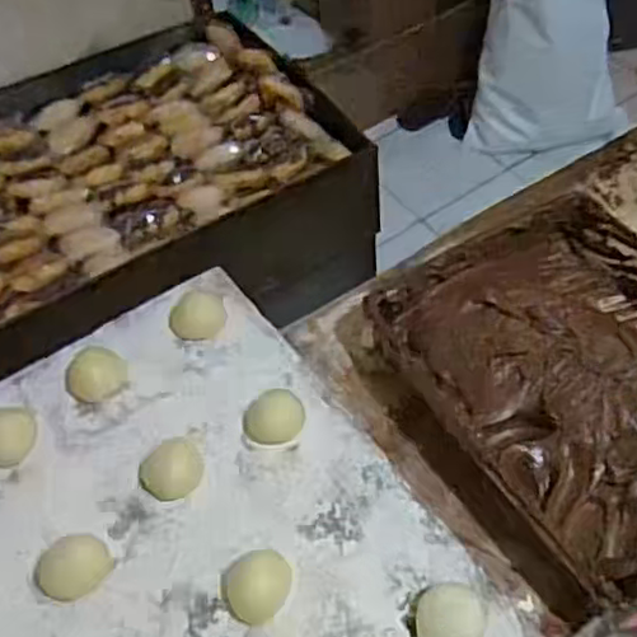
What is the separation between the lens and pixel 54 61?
5.168 ft

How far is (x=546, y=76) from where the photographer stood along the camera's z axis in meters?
2.059

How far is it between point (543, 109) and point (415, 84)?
421mm

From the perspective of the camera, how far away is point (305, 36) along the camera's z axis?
2.718 metres

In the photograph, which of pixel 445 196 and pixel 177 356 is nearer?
pixel 177 356

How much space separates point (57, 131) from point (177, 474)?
97.0cm

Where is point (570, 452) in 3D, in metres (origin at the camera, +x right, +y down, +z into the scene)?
(0.231, 0.123, 0.716)

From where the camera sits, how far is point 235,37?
1.539m

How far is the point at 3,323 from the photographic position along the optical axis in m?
1.174

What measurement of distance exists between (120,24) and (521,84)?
3.591ft

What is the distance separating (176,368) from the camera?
0.799 m

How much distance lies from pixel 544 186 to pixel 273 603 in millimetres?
591

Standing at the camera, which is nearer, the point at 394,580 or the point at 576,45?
the point at 394,580

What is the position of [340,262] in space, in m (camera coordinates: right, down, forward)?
(0.041, -0.101, 1.449)

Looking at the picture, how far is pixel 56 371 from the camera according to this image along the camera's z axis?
801 mm

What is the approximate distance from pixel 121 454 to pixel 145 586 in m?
0.128

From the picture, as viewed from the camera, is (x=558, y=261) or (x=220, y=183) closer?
(x=558, y=261)

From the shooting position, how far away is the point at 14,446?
758mm

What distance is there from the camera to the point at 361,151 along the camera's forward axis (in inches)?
55.68

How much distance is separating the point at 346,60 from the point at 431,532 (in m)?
2.044

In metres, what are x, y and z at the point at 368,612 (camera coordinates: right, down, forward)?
(0.040, 0.236, 0.639)

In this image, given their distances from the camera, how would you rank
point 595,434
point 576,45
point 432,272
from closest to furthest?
point 595,434, point 432,272, point 576,45

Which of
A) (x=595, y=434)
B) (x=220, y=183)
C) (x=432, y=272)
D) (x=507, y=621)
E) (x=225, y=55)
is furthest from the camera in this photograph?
(x=225, y=55)
